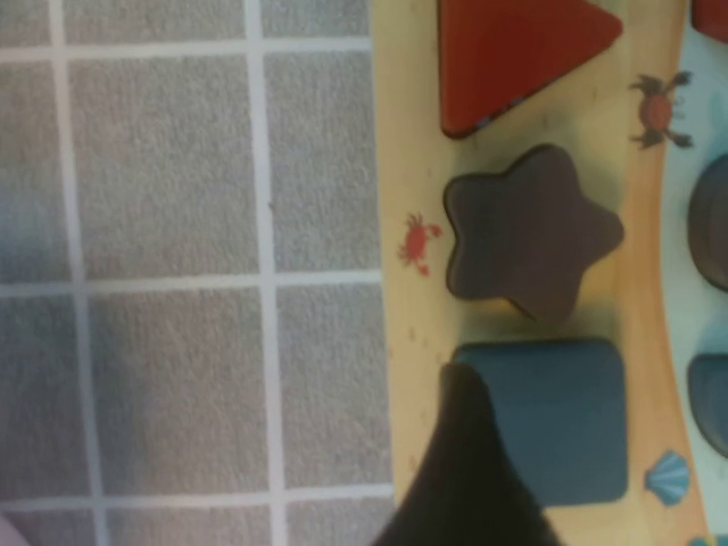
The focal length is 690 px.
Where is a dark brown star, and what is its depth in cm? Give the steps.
Pixel: (530, 232)
Opposite edges: (532, 148), (537, 320)
Size in pixels = √((537 − 532)² + (320 − 148)²) = 172 px
Real size ≈ 3.5 cm
Distance = focal length × real size / size in pixels = 690 × 3.5 / 172 = 14.0 cm
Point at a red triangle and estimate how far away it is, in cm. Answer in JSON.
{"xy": [519, 50], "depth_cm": 13.7}
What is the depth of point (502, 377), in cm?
14.1
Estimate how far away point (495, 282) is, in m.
0.14
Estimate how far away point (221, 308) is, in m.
0.15
